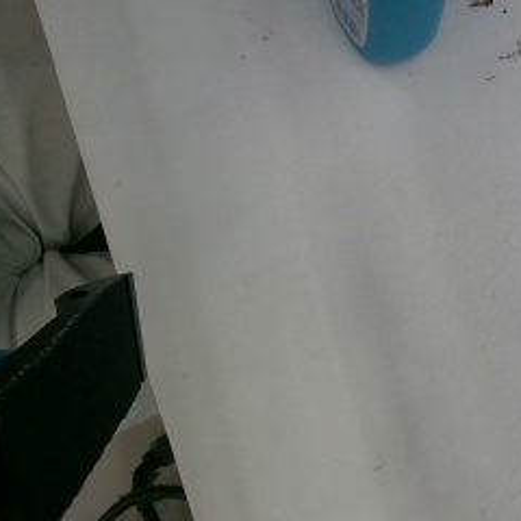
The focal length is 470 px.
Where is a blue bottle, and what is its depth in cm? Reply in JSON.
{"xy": [391, 27], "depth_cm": 22.0}
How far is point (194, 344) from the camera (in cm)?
25.3
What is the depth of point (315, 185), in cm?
25.3
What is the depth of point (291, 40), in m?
0.262
